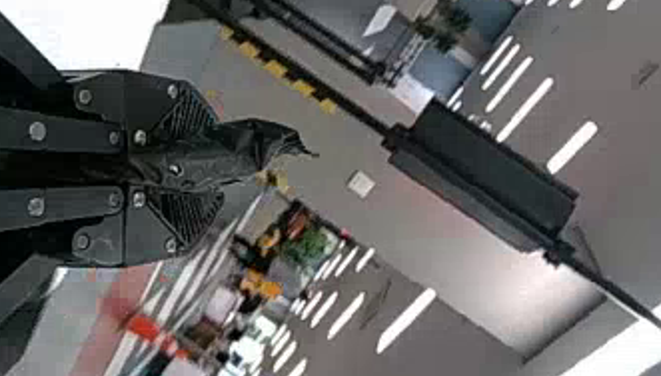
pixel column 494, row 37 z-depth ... 11.29 m
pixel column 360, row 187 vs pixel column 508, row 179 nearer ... Pixel column 508, row 179
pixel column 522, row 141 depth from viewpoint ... 5.31 m
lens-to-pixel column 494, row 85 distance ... 8.92 m
